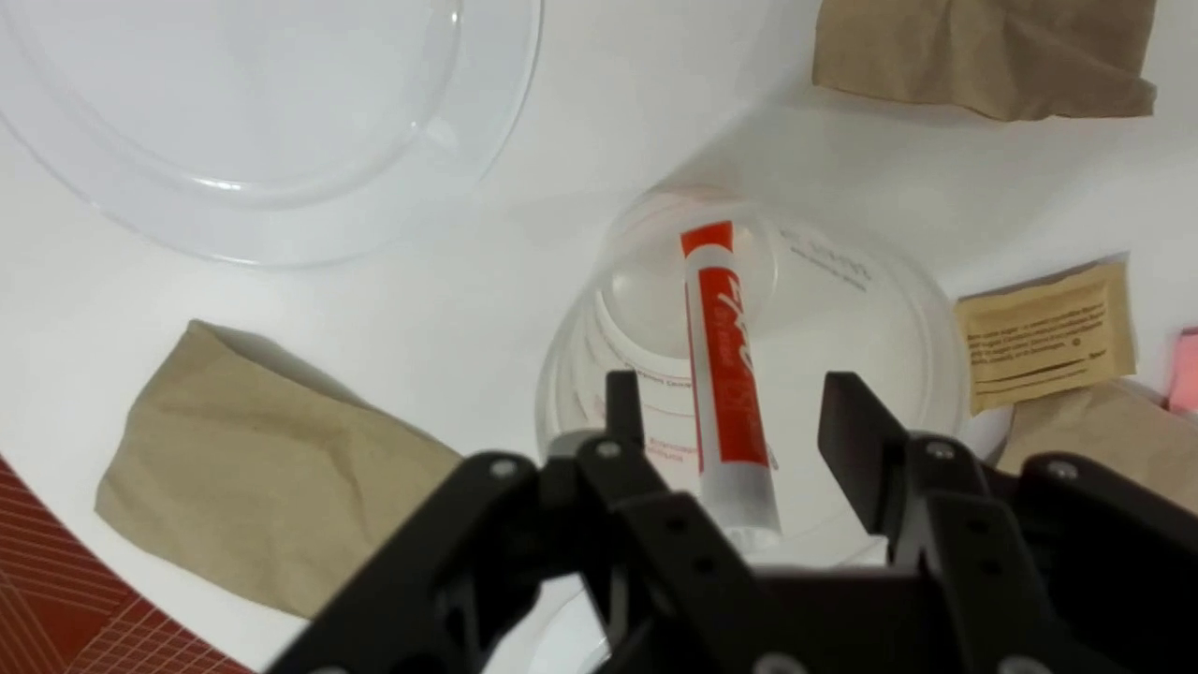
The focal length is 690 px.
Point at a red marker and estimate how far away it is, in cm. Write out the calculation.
Position in the image: (723, 356)
Edges: (692, 386), (753, 377)
Size in the image = sqrt((753 - 692)^2 + (386 - 377)^2) = 62 px
Real size: about 1.7 cm
Depth = focal length * real size / size in the image = 690 * 1.7 / 62 = 18.9 cm
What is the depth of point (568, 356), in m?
0.26
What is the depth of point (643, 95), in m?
0.22
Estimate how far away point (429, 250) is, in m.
0.24
